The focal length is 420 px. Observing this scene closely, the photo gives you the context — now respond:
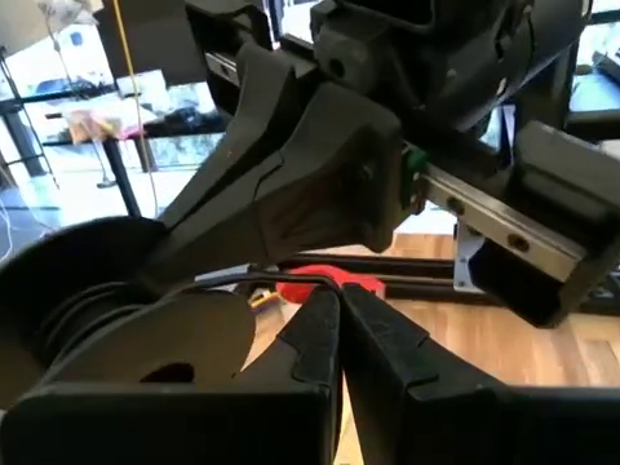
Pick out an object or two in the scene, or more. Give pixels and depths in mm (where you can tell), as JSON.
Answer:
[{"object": "puck", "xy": [70, 324], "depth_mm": 101}, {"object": "cord", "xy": [264, 274]}]

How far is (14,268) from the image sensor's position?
0.310 ft

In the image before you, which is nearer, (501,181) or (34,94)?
(501,181)

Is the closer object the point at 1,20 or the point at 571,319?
the point at 571,319

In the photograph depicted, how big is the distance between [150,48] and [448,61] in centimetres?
354.3

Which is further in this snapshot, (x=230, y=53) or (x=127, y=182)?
(x=127, y=182)

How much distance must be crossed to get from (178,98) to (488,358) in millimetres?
2282

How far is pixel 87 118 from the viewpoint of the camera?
203.7cm

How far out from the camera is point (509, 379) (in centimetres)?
42.2

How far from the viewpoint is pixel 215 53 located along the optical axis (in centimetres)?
18.7

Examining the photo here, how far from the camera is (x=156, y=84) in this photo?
2503 mm

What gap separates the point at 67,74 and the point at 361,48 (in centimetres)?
413.9

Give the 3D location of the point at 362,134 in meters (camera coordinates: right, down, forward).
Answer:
(0.015, -0.028, 0.119)

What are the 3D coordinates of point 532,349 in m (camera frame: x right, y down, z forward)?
(0.237, 0.125, 0.452)

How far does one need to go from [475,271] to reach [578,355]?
385 millimetres

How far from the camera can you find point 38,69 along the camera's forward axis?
3494 millimetres

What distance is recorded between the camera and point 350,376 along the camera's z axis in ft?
0.301

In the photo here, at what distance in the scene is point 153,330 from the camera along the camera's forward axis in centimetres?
10.0
